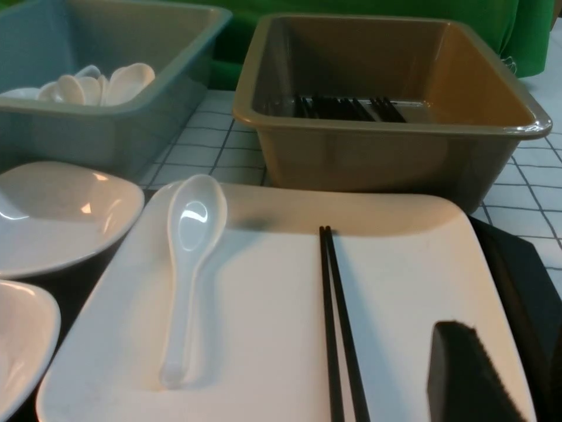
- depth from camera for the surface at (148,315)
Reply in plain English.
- The depth is 33.0 centimetres.
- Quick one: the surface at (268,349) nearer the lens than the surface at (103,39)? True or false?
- True.
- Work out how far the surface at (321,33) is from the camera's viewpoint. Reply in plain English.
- Its depth is about 58.3 centimetres.
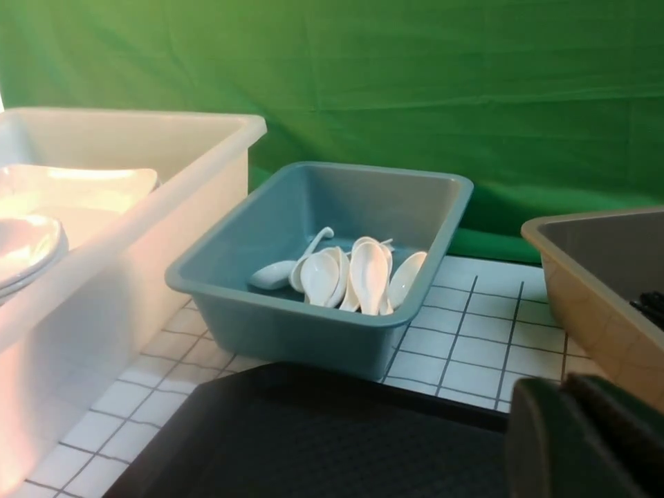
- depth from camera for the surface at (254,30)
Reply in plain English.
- The depth is 72.3 centimetres.
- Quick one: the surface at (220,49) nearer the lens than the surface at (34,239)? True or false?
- False.
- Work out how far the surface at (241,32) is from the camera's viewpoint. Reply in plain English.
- Its depth is about 72.9 centimetres.
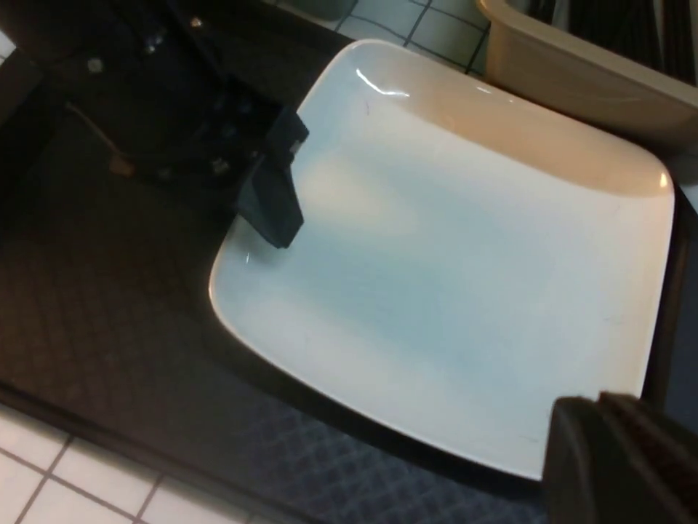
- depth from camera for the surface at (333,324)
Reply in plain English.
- The depth is 36.9 centimetres.
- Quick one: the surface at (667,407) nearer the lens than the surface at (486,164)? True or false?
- True.
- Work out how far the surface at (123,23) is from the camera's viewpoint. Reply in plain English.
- Its depth is about 25.9 centimetres.
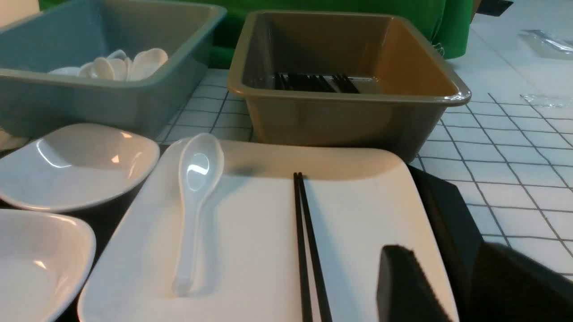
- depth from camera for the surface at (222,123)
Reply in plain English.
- The depth is 49.9 centimetres.
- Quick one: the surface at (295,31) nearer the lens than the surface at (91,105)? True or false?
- False.
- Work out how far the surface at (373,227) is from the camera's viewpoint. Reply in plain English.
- Its depth is about 34.9 centimetres.
